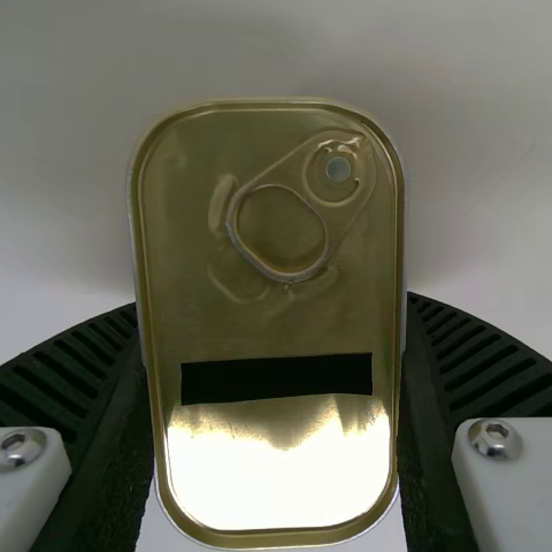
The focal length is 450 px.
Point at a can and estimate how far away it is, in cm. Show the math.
Location: (267, 201)
Edges: (140, 327), (403, 319)
Size in the image = √((403 - 140)² + (327 - 319)²) = 263 px
True size ≈ 5.5 cm
Depth = focal length · true size / size in the image = 450 · 5.5 / 263 = 9.4 cm
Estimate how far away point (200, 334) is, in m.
0.094
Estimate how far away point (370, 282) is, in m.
0.095
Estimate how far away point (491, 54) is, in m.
0.138
